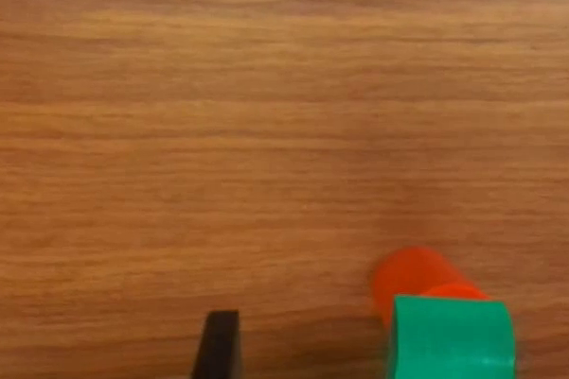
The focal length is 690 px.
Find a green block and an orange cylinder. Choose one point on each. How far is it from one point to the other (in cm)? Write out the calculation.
Green block: at (452, 351), depth ≈ 16.5 cm
Orange cylinder: at (414, 273), depth ≈ 22.0 cm
Offset across the image ≈ 1.7 cm
Depth offset = 22.0 - 16.5 = 5.5 cm
Distance = √(offset across the image² + depth offset²) = √(1.7² + 5.5²) = 5.8 cm
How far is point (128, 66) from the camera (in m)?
0.235
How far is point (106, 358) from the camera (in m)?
0.253
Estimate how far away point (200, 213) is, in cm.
24.3
